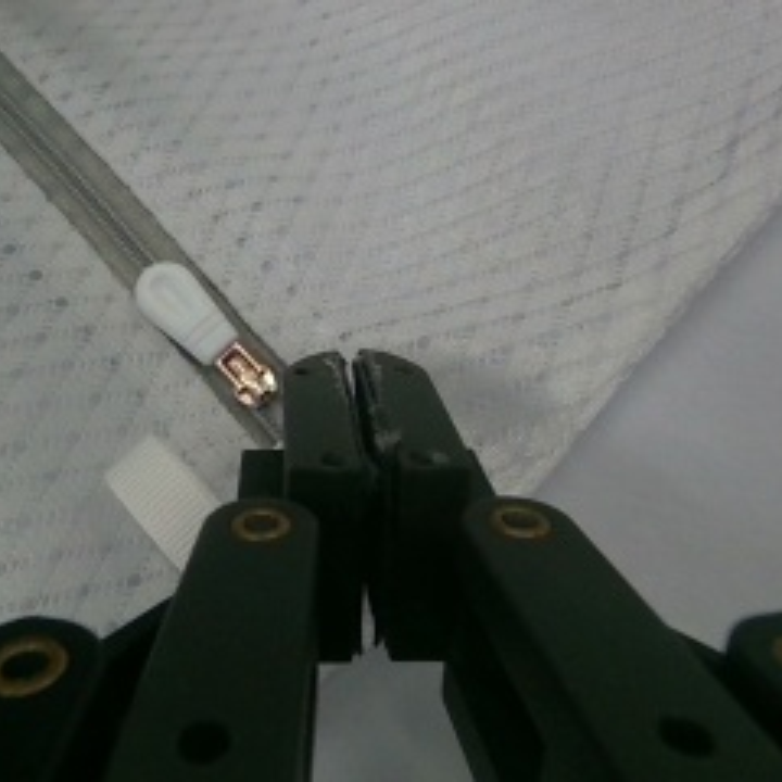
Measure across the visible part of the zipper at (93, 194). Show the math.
Real size: about 1.2 cm
Opposite edges: (70, 216), (115, 174)
Size in the image = sqrt((115 - 70)^2 + (216 - 174)^2) = 62 px
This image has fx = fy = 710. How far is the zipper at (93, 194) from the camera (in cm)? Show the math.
Distance = focal length * real size / size in the image = 710 * 1.2 / 62 = 13.7 cm
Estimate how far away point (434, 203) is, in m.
0.12
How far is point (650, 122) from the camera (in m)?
0.13
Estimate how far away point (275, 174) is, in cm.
12.7
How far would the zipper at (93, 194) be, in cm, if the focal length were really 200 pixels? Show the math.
Distance = focal length * real size / size in the image = 200 * 1.2 / 62 = 3.9 cm
